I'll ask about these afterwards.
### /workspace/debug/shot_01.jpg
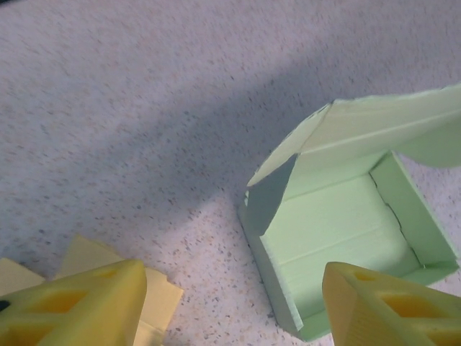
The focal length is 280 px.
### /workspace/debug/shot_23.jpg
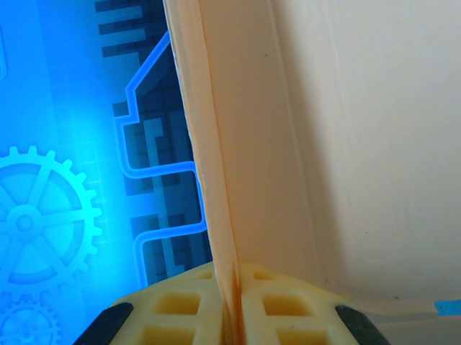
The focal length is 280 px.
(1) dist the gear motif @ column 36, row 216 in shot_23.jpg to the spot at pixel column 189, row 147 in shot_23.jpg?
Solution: Looks like 31.5 cm.
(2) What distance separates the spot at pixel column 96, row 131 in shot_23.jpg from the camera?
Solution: About 52.0 cm.
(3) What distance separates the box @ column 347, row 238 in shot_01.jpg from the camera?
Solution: Somewhere near 25.9 cm.
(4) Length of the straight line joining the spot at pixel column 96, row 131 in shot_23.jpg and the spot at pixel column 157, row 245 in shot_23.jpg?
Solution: I'd say 24.1 cm.
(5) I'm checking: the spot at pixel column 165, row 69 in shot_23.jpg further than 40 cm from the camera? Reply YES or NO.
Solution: YES
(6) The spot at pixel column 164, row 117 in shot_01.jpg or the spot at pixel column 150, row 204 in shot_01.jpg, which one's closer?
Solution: The spot at pixel column 150, row 204 in shot_01.jpg is closest.
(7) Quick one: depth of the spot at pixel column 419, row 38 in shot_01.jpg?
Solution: Approximately 39.2 cm.
